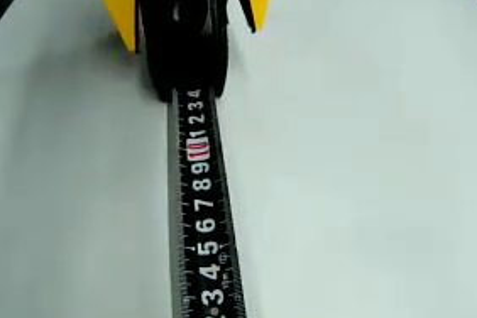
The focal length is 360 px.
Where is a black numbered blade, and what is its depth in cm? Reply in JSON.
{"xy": [210, 285], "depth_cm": 12.9}
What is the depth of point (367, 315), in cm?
12.7
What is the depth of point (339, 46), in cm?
22.8
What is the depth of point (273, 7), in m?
0.27
